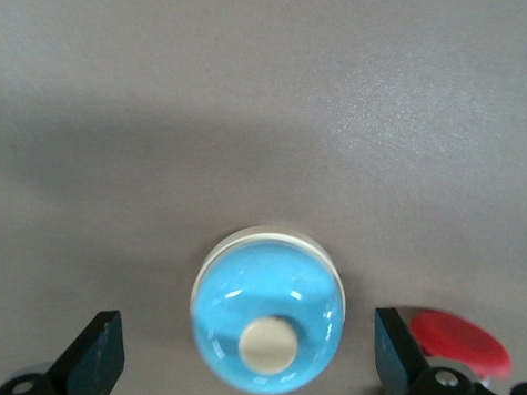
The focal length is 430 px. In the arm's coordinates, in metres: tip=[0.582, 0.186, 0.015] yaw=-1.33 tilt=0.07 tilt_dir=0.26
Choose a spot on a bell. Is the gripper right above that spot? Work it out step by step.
Bell: pixel (269, 309)
Where the gripper would land: (248, 316)
Gap right in the image ≈ 0.007 m
Gap up in the image ≈ 0.009 m
Image right, in the arm's axes = (cos(yaw), sin(yaw)) = (cos(-1.33), sin(-1.33)) = (0.238, -0.971)
Image up, in the arm's axes = (-sin(yaw), cos(yaw)) = (0.971, 0.238)
Move = gap right × image right + gap up × image up = 0.007 × (0.238, -0.971) + 0.009 × (0.971, 0.238) = (0.010, -0.005) m
Goal = tip + move = (0.582, 0.186) + (0.010, -0.005) = (0.592, 0.181) m
Length of the move = √(0.010² + (-0.005)²) = 0.011 m
Lined up (within 0.02 m)? 0.011 < 0.02, so yes
